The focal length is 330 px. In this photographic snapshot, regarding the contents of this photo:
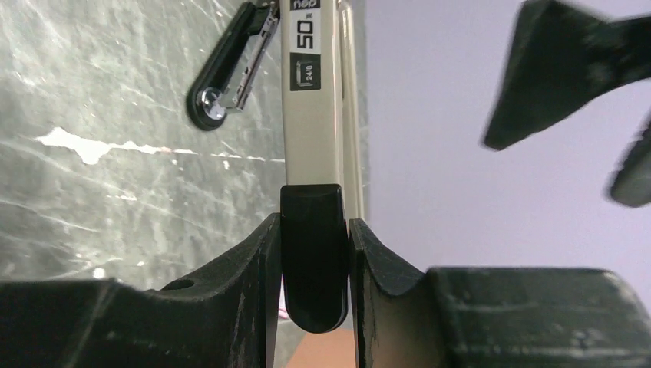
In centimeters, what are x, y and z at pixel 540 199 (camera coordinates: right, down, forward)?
(38.2, 3.2, 60.4)

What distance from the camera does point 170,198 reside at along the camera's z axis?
26.2 centimetres

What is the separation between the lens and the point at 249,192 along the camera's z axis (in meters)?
0.353

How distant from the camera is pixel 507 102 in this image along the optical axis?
171mm

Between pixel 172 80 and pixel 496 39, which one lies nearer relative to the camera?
pixel 172 80

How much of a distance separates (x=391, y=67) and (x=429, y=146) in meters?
0.188

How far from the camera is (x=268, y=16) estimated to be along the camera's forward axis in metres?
0.336

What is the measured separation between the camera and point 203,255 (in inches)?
11.52

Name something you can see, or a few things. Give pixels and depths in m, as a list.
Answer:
- silver-grey stapler (311,116): 0.135 m

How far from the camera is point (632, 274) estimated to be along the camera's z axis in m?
0.550

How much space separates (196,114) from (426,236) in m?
0.538

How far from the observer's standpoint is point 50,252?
0.188m

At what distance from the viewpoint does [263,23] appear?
1.095ft

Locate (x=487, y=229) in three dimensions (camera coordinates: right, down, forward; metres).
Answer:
(0.302, 0.091, 0.640)

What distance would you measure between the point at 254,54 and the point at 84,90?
15.5 cm

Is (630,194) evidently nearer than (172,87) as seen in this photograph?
Yes

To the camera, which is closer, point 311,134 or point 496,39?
point 311,134

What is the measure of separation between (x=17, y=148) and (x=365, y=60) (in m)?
0.648
